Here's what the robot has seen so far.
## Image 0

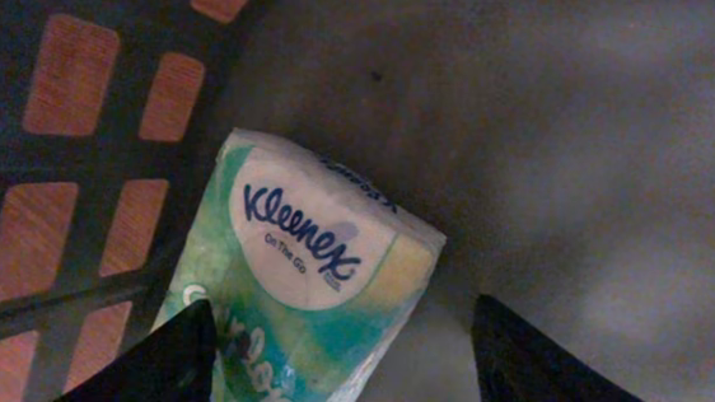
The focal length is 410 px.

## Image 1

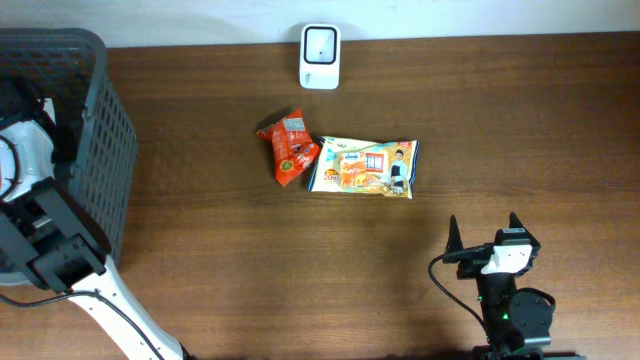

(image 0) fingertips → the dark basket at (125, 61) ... 7.4 cm
